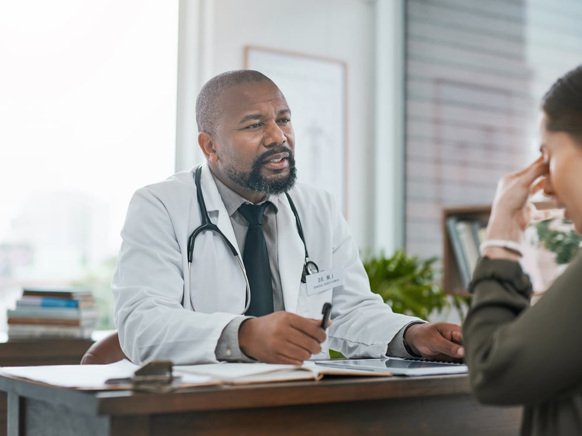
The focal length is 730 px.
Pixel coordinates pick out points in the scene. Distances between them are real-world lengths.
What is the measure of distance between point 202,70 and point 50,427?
298 centimetres

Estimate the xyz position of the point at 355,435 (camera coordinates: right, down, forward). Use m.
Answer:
(0.11, 0.39, 1.30)

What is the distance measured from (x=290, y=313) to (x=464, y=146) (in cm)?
333

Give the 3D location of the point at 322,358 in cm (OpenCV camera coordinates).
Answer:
(9, 41, 212)

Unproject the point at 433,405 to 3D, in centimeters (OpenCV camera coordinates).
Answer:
(27, 36, 139)

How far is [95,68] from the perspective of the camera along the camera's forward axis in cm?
396

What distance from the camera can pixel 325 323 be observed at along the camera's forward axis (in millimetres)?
1434

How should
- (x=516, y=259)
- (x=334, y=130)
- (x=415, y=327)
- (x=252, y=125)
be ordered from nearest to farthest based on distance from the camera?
(x=516, y=259)
(x=415, y=327)
(x=252, y=125)
(x=334, y=130)

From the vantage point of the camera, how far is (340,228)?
2324mm

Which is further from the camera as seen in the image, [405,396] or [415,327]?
[415,327]

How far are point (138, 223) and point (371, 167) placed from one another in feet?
8.94

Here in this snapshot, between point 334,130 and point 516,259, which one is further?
point 334,130

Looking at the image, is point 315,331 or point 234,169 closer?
point 315,331

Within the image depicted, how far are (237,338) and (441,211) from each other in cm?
283

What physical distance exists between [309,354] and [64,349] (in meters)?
1.96

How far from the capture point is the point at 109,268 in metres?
3.92

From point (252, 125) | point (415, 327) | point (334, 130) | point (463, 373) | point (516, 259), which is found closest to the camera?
point (516, 259)

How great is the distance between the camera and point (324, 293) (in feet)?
7.04

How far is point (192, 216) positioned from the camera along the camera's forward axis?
6.74 ft

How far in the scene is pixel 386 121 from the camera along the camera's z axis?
4493mm

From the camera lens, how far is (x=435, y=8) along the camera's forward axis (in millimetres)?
4641

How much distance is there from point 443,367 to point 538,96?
310cm

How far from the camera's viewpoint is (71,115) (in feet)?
12.8
